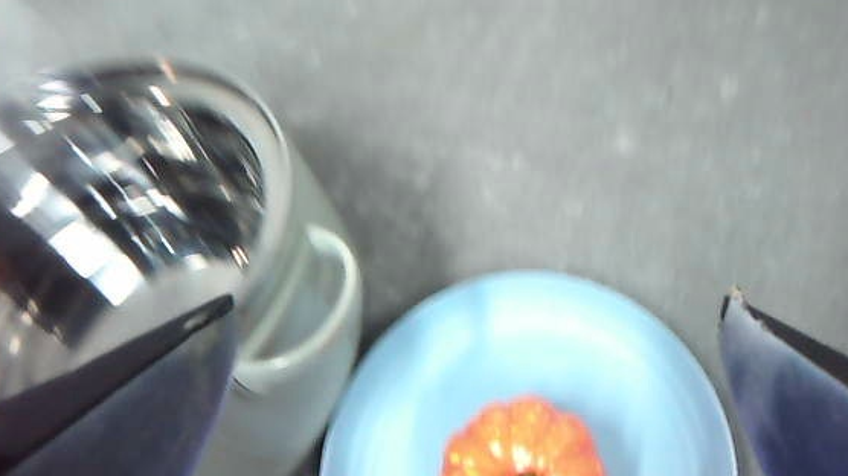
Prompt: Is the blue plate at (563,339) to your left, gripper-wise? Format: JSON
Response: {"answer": false}

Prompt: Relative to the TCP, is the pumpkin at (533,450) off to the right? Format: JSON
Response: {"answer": true}

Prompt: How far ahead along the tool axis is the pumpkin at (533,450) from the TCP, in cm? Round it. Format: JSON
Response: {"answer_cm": 12}

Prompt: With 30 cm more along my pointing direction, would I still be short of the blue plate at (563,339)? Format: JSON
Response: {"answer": false}

